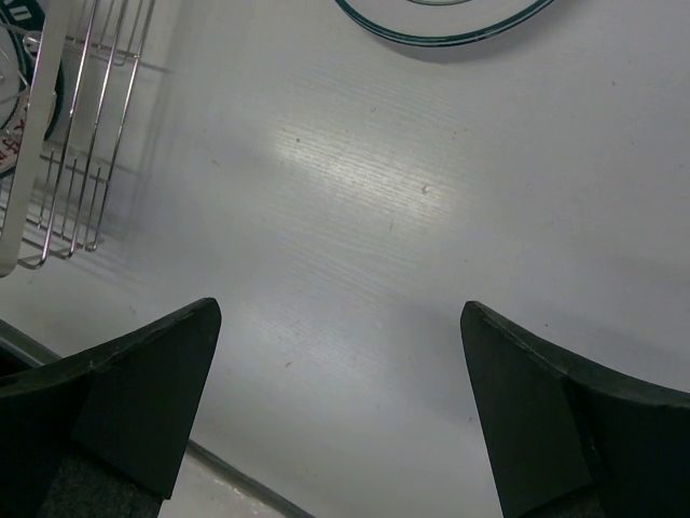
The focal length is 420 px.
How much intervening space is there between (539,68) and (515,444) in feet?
0.837

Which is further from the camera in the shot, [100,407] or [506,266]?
[506,266]

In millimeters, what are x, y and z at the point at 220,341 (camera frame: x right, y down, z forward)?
(-107, 66, 353)

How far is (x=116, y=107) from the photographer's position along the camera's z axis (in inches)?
14.67

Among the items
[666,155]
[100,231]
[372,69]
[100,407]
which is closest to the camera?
[100,407]

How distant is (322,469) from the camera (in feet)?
1.079

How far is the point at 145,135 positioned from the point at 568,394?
1.272 ft

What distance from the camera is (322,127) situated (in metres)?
0.317

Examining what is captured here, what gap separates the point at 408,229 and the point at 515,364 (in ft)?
0.684

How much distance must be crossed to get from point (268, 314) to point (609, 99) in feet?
0.920

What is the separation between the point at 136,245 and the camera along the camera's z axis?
1.231 feet

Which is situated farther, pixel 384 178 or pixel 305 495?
pixel 305 495

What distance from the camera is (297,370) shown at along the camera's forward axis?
332 mm

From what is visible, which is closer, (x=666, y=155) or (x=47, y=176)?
(x=666, y=155)

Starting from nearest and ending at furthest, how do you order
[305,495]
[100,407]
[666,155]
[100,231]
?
[100,407] → [666,155] → [305,495] → [100,231]

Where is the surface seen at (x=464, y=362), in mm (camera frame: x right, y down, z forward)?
(80, 69, 293)

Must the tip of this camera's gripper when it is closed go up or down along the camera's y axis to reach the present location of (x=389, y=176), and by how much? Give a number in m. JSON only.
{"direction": "up", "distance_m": 0.081}

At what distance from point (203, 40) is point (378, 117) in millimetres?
167

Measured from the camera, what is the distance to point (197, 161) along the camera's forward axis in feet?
1.155

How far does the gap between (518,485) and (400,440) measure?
0.226 meters

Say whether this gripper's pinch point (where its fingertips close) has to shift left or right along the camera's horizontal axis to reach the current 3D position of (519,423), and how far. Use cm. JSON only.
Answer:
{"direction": "right", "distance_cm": 4.5}

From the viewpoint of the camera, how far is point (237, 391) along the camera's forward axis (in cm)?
35.0

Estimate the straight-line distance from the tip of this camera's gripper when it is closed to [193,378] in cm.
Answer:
4.9

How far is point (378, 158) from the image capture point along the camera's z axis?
305 millimetres

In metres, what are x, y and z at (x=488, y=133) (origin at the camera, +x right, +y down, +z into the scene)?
(0.095, -0.087, 0.281)

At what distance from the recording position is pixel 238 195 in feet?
1.121

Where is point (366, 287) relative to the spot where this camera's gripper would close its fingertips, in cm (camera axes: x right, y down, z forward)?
(1.9, 0.0, 16.3)
